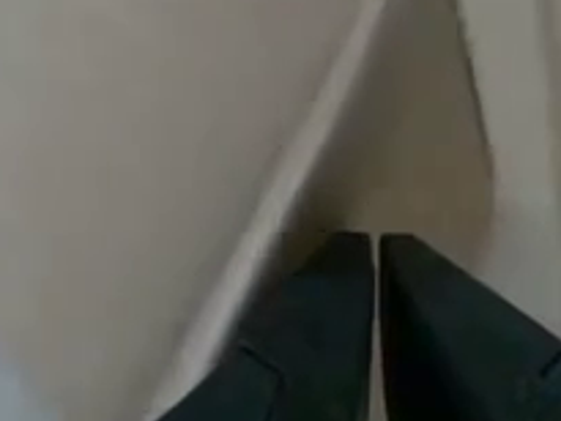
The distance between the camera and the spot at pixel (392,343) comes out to 3.6 inches.
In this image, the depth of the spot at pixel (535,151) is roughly 9.8 inches.
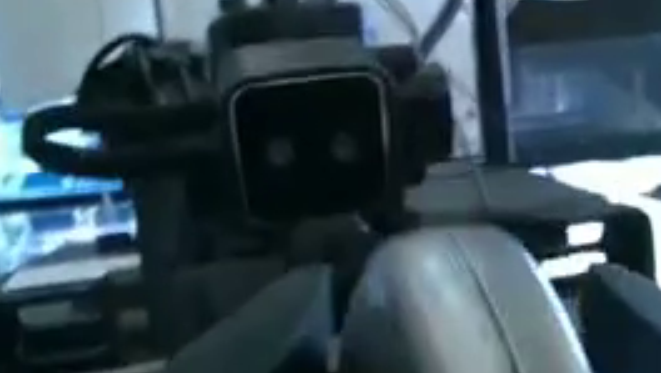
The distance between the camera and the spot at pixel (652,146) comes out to 128.5 inches.
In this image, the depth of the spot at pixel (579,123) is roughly 128.5 inches.
